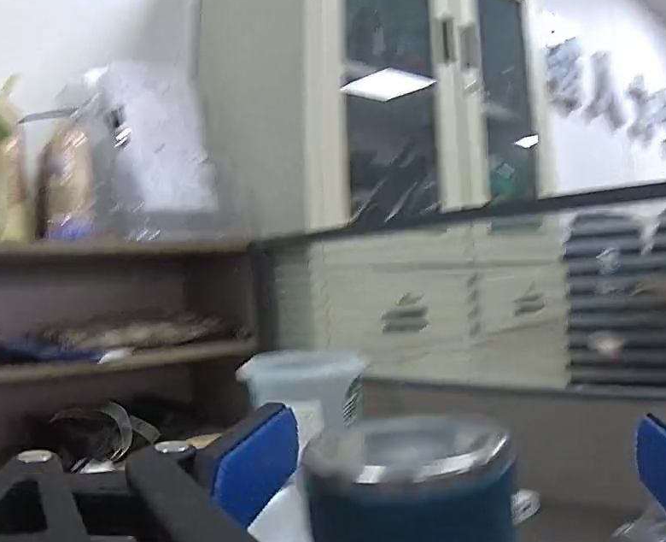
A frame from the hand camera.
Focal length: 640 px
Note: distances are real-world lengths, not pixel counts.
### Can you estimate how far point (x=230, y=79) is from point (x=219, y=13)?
17.6 centimeters.

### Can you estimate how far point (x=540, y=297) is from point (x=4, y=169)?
76.8 centimeters.

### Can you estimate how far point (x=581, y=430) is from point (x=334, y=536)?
53.2 centimeters.

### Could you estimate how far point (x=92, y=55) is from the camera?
118.2 centimeters.

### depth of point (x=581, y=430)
61.1 centimeters.

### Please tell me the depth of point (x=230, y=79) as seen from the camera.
117.5 centimeters.

